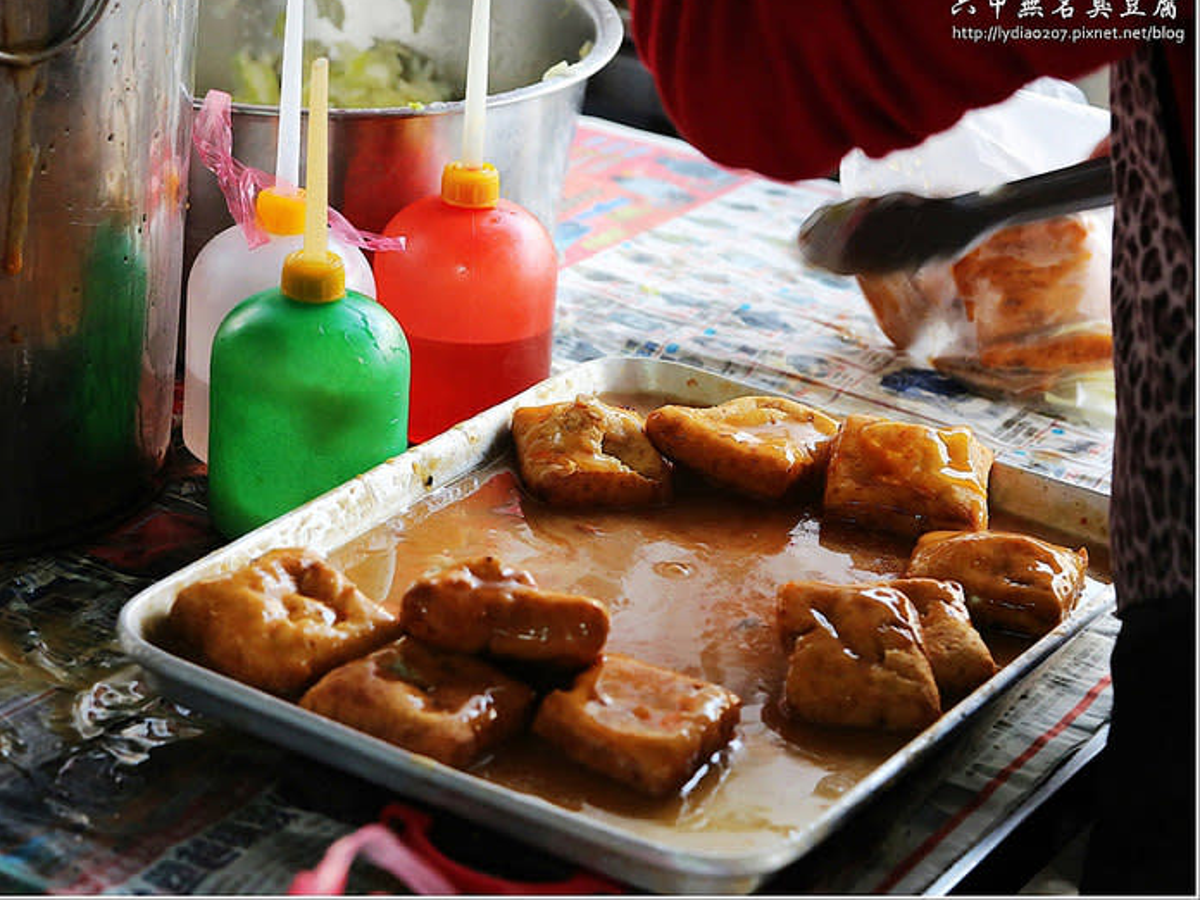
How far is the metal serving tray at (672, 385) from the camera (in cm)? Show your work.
Edge pixels: (119, 634), (1107, 503)
True span ≈ 35.7 cm
Span in pixels = sqrt((1107 - 119)^2 + (634 - 503)^2) = 997 px
Focal length ≈ 3520 px
Distance = focal length * true span / span in pixels = 3520 * 35.7 / 997 = 126.0 cm
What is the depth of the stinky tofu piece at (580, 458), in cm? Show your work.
Edge pixels: (516, 462), (668, 462)
True span ≈ 6.2 cm
Span in pixels = 668 - 516 = 152 px
Distance = focal length * true span / span in pixels = 3520 * 6.2 / 152 = 143.6 cm
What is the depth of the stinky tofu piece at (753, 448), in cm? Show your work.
Edge pixels: (647, 414), (821, 472)
True span ≈ 7.6 cm
Span in pixels = sqrt((821 - 647)^2 + (472 - 414)^2) = 183 px
Distance = focal length * true span / span in pixels = 3520 * 7.6 / 183 = 146.2 cm
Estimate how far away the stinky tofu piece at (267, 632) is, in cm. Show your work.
Edge pixels: (164, 628), (399, 629)
True span ≈ 8.7 cm
Span in pixels = sqrt((399 - 164)^2 + (629 - 628)^2) = 235 px
Distance = focal length * true span / span in pixels = 3520 * 8.7 / 235 = 130.3 cm
